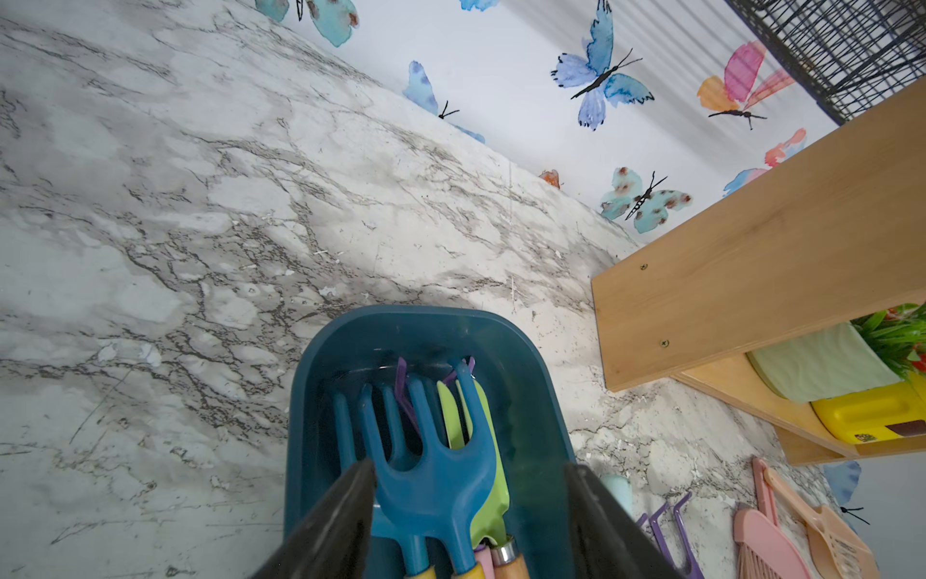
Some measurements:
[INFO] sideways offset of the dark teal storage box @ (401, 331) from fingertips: 4 centimetres left.
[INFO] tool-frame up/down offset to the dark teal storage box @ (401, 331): 3 centimetres down.
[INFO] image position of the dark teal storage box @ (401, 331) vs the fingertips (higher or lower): Higher.
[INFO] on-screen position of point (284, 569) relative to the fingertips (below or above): Below.
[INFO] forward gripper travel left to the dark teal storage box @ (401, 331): 12 centimetres.
